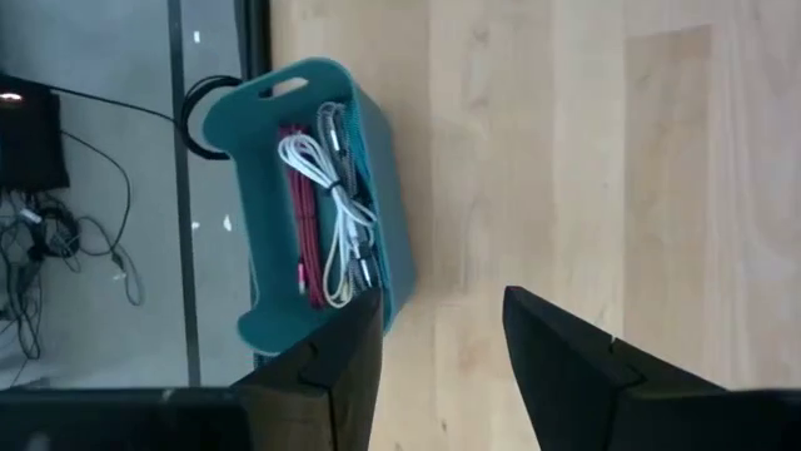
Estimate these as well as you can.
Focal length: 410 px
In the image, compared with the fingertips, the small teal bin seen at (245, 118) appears higher.
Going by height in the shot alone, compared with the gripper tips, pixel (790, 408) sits lower.
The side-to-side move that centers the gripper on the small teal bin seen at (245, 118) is 14.2 cm to the left.
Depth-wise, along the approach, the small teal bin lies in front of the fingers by 24.9 cm.
